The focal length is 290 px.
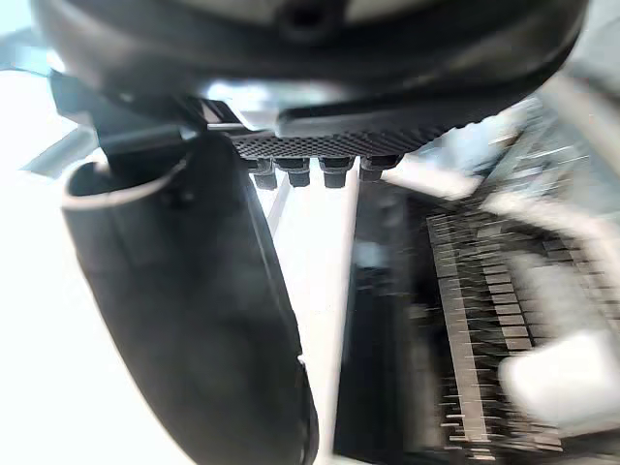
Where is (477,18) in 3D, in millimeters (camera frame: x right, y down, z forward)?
(23, -31, 41)

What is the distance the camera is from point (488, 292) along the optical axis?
1.871ft

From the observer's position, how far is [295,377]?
76 mm

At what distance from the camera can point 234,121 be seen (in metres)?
0.078

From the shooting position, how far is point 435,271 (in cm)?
58.4

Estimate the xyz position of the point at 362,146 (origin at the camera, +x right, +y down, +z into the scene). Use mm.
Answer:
(13, -25, 81)

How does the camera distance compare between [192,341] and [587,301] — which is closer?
[192,341]

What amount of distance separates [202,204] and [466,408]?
498mm

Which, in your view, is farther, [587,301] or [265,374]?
[587,301]

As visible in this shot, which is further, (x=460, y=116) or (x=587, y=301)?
(x=587, y=301)

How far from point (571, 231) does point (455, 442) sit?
73.8cm

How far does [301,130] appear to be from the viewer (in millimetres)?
60

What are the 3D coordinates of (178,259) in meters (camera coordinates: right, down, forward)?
(-0.026, 0.004, 0.055)

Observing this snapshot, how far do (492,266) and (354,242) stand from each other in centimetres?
32.5

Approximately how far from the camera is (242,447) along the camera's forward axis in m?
0.065

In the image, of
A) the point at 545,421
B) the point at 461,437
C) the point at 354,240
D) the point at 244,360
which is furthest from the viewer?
the point at 354,240

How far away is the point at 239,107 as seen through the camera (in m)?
0.053

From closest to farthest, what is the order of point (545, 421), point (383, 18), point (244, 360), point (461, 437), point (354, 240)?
point (383, 18) → point (244, 360) → point (545, 421) → point (461, 437) → point (354, 240)

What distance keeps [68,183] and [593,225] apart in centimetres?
115.6

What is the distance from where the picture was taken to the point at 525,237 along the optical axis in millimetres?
735

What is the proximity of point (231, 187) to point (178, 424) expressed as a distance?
0.160 ft

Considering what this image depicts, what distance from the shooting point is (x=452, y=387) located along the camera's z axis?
1.421 ft

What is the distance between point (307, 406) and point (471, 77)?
0.085m
